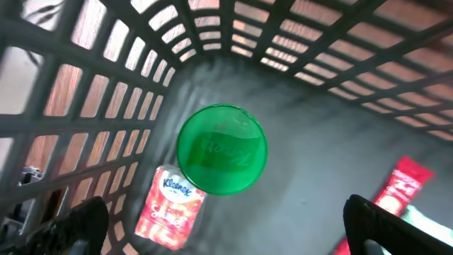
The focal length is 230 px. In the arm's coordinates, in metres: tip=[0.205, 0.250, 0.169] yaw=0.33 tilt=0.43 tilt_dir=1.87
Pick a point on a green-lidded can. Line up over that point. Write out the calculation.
Green-lidded can: at (222, 142)
Going straight down, the gripper lands at: (224, 174)
Offset right in the image ≈ -0.002 m
Offset up in the image ≈ 0.022 m
Image right, in the arm's axes = (cos(yaw), sin(yaw)) = (cos(0.33), sin(0.33)) = (0.946, 0.324)
Image up, in the arm's axes = (-sin(yaw), cos(yaw)) = (-0.324, 0.946)
Move = offset right * image right + offset up * image up = -0.002 * (0.946, 0.324) + 0.022 * (-0.324, 0.946) = (-0.009, 0.020) m
Goal = tip + move = (0.205, 0.250) + (-0.009, 0.020) = (0.196, 0.270) m
Length of the move = sqrt((-0.009)^2 + 0.020^2) = 0.022 m
Lined up to begin with (within 0.02 m)? 0.022 >= 0.02, so no
